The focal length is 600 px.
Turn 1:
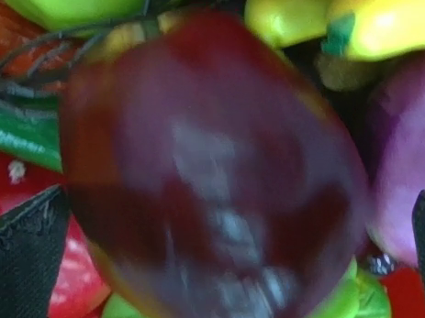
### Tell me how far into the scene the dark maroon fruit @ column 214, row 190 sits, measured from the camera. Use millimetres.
Roughly 126mm.

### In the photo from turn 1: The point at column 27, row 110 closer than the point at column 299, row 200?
No.

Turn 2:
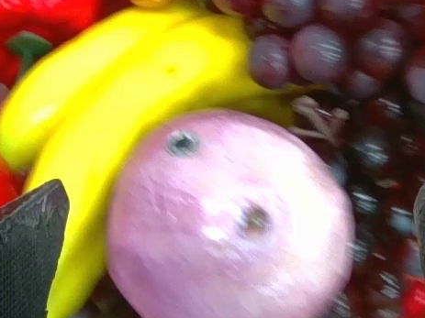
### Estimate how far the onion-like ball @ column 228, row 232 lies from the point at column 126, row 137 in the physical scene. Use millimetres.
They're about 55mm apart.

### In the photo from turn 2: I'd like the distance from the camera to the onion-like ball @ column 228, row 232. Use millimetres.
It's about 174mm away.

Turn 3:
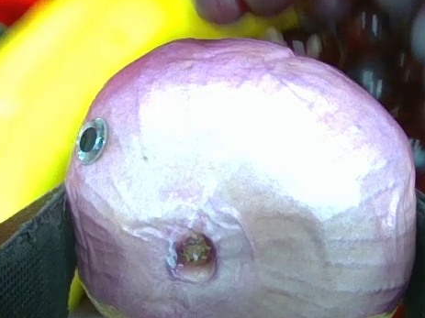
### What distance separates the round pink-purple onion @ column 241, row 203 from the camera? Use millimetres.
Roughly 119mm from the viewpoint.

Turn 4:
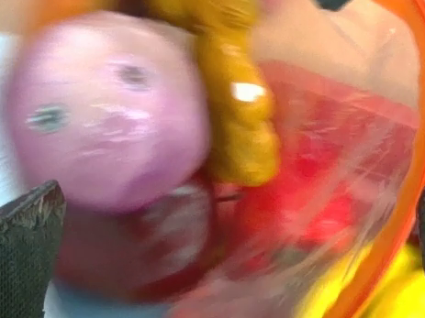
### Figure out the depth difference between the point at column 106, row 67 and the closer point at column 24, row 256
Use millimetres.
Just about 84mm.

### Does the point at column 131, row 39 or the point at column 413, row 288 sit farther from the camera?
The point at column 413, row 288 sits farther back.

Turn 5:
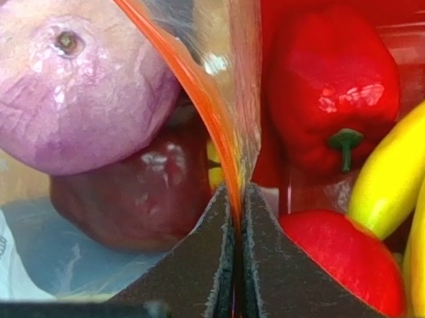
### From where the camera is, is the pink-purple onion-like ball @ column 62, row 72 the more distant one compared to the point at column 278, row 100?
No.

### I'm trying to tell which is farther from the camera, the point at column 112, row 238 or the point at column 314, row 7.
I'd go with the point at column 314, row 7.

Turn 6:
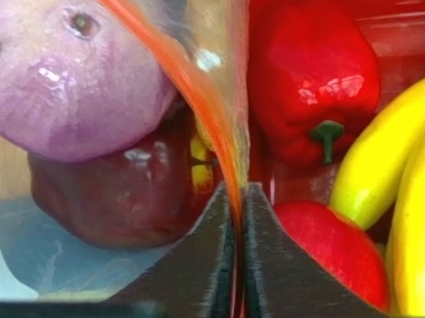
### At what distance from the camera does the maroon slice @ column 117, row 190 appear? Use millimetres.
Roughly 238mm from the viewpoint.

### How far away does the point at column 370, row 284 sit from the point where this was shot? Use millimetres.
About 240mm.

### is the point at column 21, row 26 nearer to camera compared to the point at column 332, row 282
No.

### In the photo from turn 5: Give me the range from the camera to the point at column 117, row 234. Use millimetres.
253mm or so.

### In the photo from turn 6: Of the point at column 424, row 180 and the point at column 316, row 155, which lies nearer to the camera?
The point at column 424, row 180.

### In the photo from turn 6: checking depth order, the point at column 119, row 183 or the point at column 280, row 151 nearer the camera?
The point at column 119, row 183 is closer to the camera.

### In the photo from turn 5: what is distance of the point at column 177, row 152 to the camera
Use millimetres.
Its depth is about 240mm.

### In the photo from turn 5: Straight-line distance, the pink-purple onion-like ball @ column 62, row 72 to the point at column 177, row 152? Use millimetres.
Around 59mm, point to point.

